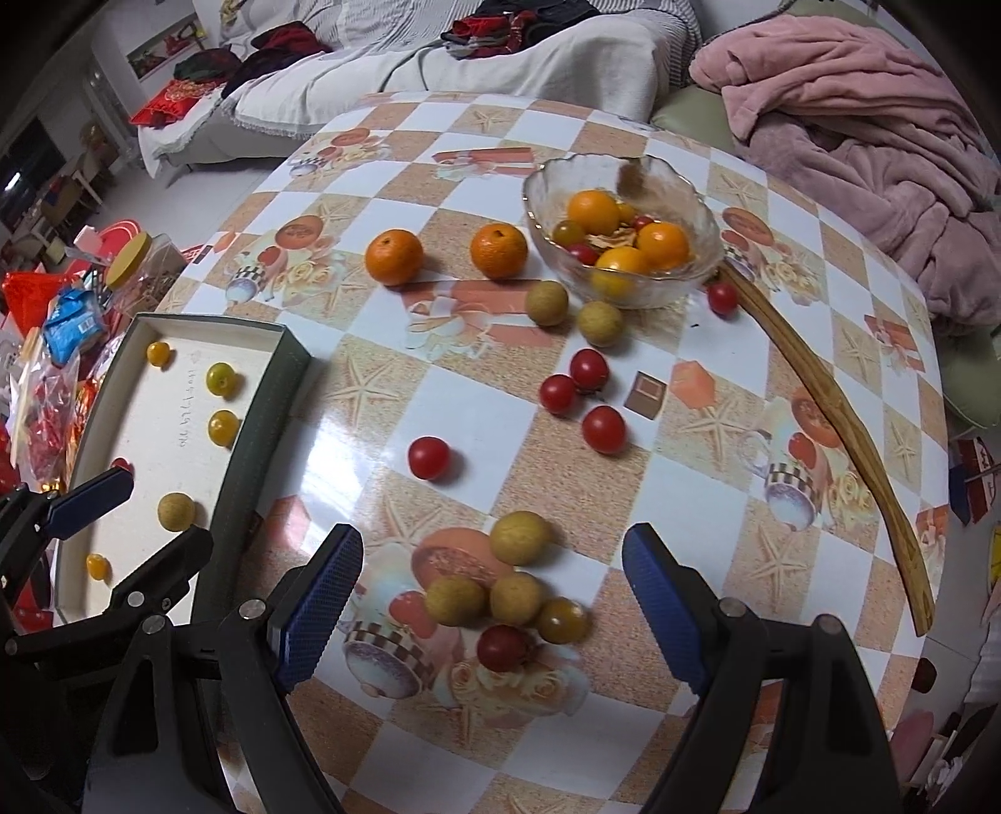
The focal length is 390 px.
[request] need width of the yellow-green fruit located at (x=519, y=535)
[reply] 2.3 centimetres
[request] How far should the jaws open to grab the red tomato located at (x=429, y=453)?
[reply] 2.0 centimetres
[request] Is it the yellow-green fruit located at (x=519, y=535) or the long wooden stick that's farther from the camera?
[reply] the long wooden stick
